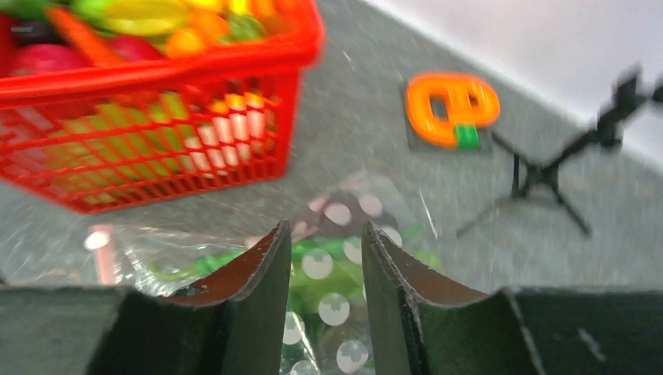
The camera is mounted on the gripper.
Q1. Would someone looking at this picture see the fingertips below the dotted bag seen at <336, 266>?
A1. No.

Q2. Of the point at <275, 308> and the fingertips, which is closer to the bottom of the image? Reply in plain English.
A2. The point at <275, 308> is nearer the bottom of the image than the fingertips.

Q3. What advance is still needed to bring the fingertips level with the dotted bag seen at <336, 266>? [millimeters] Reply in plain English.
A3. Around 53mm forward.

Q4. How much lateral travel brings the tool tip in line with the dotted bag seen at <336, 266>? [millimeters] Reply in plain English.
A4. 7mm right or so.

